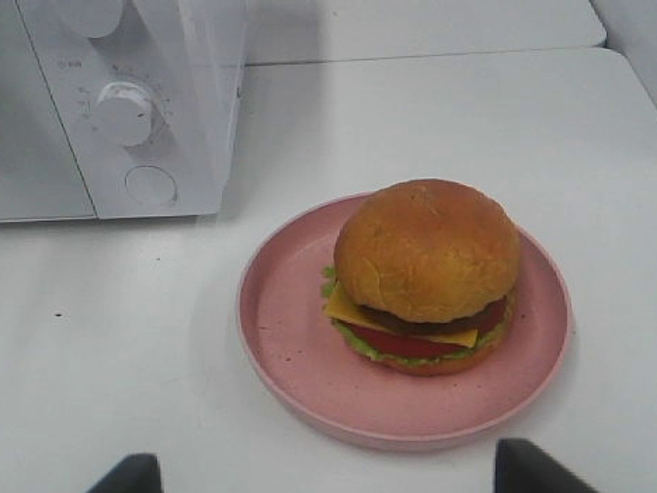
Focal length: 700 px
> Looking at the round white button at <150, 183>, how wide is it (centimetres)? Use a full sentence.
The round white button at <150, 183> has a width of 3.4 cm.
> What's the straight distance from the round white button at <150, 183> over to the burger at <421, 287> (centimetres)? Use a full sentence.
The segment joining the round white button at <150, 183> and the burger at <421, 287> has a length of 22.2 cm.
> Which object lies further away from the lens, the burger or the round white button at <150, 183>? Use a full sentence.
Of the burger and the round white button at <150, 183>, the more remote from the camera is the round white button.
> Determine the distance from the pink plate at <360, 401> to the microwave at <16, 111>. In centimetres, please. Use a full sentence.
The straight-line distance between the pink plate at <360, 401> and the microwave at <16, 111> is 28.3 cm.
